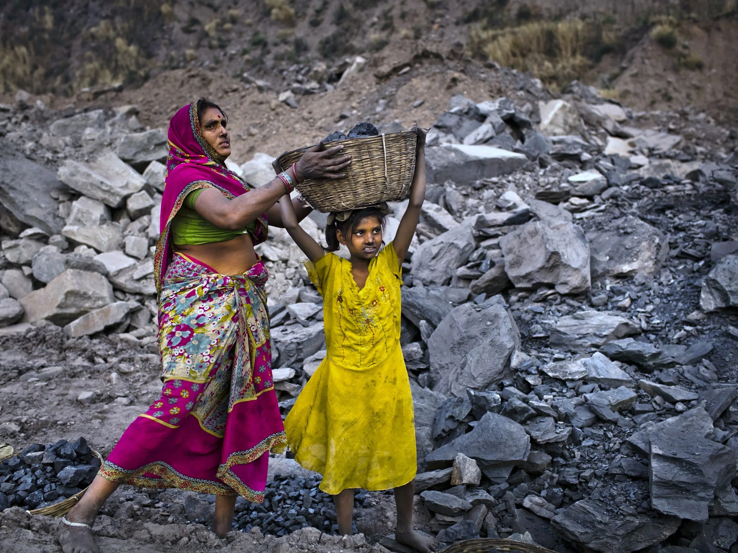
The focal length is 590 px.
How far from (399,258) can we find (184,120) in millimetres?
1077

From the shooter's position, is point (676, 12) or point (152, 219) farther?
point (676, 12)

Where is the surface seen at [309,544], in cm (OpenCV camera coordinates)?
(-23, 105, 229)

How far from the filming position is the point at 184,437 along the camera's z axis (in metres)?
2.40

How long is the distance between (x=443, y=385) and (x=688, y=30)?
16.6 metres

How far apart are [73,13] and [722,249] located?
2587cm

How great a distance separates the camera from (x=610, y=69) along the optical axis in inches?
648

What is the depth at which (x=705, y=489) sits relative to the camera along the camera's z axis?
9.04 feet

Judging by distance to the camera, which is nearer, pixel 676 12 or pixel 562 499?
pixel 562 499

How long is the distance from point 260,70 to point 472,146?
10.6 metres

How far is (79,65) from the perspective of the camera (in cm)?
2117

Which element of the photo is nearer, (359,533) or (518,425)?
(359,533)

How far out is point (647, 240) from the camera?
5.04 metres

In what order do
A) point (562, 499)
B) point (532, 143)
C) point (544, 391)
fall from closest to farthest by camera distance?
point (562, 499)
point (544, 391)
point (532, 143)

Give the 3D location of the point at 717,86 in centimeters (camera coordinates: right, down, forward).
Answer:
(880, -481, 1507)

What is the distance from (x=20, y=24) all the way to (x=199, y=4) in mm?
7170

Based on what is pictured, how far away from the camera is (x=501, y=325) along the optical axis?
4067 millimetres

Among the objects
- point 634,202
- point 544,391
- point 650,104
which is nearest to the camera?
point 544,391

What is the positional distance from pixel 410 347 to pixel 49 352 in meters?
3.31

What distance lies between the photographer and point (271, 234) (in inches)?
269

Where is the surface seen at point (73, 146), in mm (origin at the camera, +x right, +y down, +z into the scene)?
(-4665, -2054, 9119)

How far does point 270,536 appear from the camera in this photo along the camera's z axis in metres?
2.45

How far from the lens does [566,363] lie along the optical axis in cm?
387
